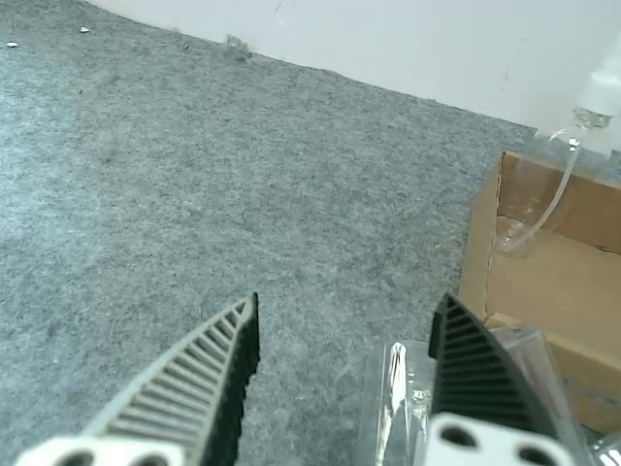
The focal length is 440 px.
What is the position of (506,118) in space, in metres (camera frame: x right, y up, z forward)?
(0.230, 0.139, 0.514)

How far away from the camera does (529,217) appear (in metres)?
0.352

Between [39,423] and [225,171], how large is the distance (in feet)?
0.737

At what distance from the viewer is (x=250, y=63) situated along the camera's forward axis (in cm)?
50.6

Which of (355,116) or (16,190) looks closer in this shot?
(16,190)

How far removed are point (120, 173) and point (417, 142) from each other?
282mm

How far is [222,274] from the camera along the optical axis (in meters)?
0.299

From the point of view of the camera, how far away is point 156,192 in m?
0.346

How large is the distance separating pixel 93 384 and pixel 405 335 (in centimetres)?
18.7

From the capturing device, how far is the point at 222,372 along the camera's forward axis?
9.6 cm

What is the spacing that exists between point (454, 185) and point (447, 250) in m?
0.087

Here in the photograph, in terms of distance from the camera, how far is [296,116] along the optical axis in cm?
44.9

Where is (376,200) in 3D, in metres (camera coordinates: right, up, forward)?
(0.058, 0.032, 0.378)

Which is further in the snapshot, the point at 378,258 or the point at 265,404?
the point at 378,258

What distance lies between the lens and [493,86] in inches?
19.69

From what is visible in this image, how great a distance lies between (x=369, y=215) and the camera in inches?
14.35

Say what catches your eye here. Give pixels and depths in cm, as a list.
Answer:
- capped bottle [568,146]: 30.0 cm
